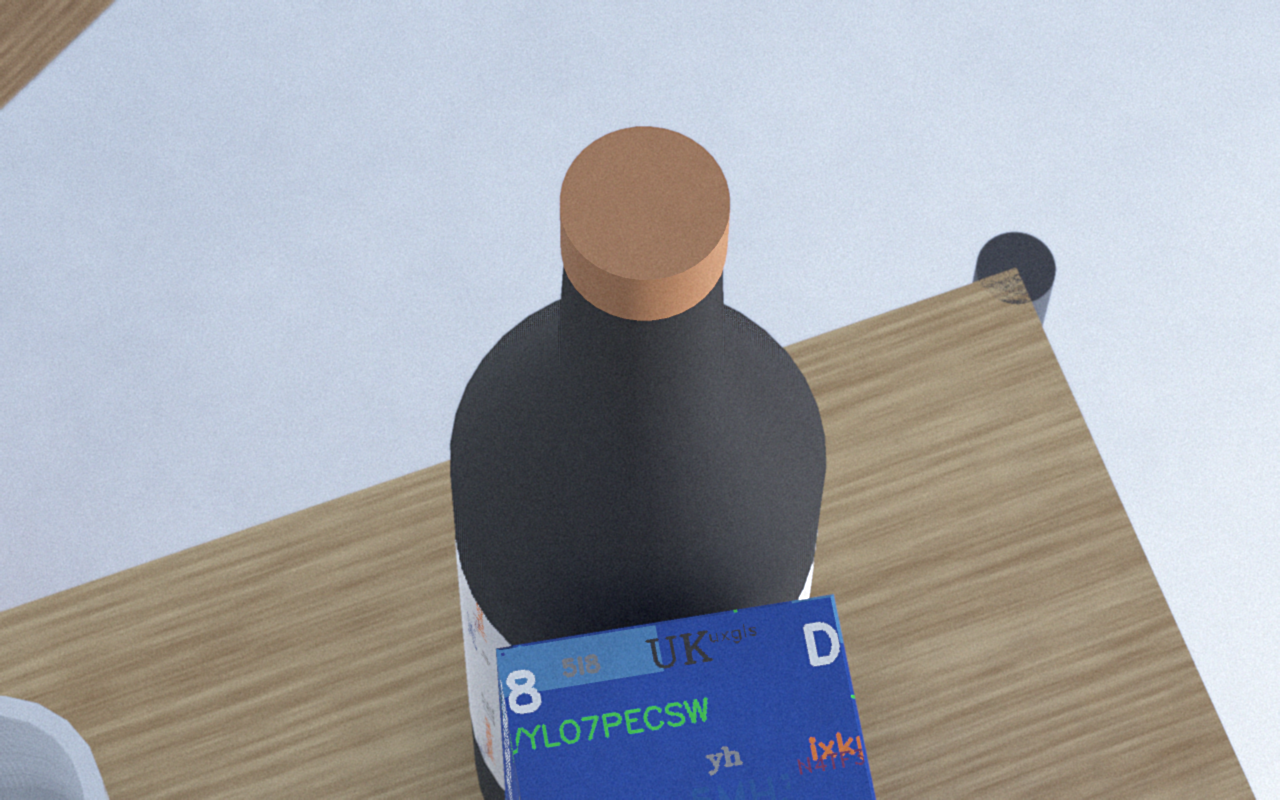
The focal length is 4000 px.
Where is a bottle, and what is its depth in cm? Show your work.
Position in the image: (629, 432)
Opposite edges: (450, 473), (824, 441)
Size in pixels = √((824 - 450)² + (473 - 441)²) = 375 px
Physical size ≈ 7.5 cm
Depth = focal length × physical size / size in pixels = 4000 × 7.5 / 375 = 80.0 cm
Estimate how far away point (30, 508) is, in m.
1.475
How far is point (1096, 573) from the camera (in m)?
0.994
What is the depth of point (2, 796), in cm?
96.5
